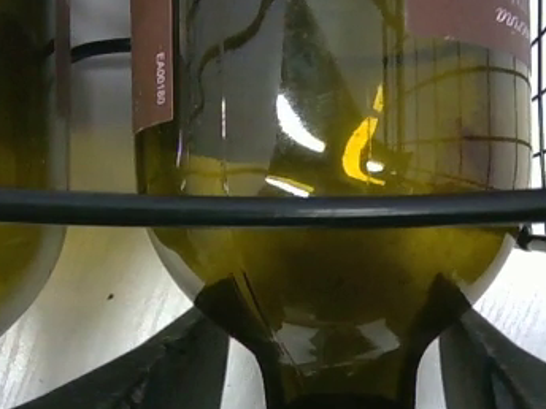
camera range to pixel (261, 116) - 3 inches
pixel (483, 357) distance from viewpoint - 4 inches
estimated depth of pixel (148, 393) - 4 inches
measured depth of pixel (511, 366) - 4 inches
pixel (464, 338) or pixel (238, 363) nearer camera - Pixel (464, 338)
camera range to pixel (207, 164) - 4 inches
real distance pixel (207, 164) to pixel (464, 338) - 2 inches
